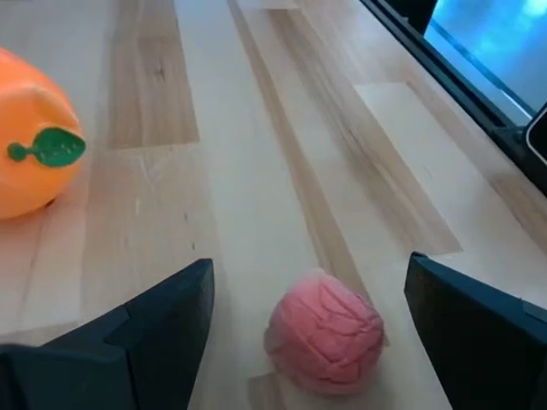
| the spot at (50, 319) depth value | 10.8 centimeters. |
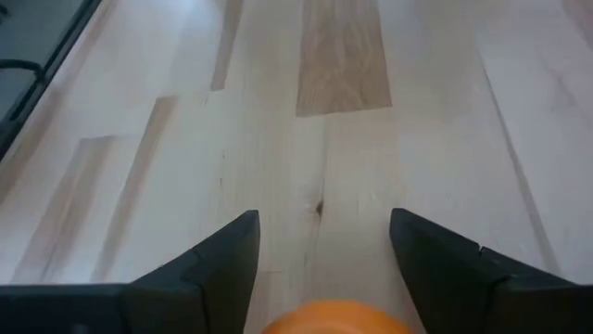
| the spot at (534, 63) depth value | 13.3 centimeters. |
